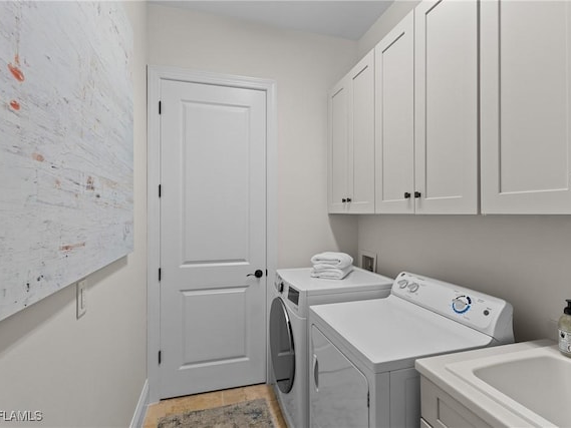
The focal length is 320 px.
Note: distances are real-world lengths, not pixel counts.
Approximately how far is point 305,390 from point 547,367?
1086mm

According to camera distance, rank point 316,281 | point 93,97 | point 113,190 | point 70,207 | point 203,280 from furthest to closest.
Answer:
point 203,280 → point 316,281 → point 113,190 → point 93,97 → point 70,207

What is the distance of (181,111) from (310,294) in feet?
5.18

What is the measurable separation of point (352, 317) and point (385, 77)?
4.21 ft

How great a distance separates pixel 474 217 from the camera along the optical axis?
1506mm

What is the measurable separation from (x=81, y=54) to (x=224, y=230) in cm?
152

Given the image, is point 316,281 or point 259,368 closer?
point 316,281

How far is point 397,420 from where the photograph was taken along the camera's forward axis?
1.03 metres

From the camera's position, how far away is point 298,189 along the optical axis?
2.57 metres

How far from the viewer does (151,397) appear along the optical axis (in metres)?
2.24

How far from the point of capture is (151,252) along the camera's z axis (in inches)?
88.6

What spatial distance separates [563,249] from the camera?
1.12 m

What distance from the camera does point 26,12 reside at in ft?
2.36

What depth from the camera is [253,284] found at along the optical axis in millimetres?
2453

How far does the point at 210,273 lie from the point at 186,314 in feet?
1.10

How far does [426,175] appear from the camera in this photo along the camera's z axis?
142 cm

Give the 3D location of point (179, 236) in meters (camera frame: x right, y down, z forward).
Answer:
(-0.76, 0.16, 2.31)

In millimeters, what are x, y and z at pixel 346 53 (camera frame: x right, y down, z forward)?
(522, -1362, 2695)

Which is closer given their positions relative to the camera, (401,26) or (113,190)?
(113,190)

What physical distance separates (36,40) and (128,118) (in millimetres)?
855

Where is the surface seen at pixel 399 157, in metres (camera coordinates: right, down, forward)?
(0.59, -0.29, 1.62)

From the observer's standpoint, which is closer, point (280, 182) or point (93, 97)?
point (93, 97)

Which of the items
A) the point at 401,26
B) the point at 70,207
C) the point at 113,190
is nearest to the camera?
the point at 70,207
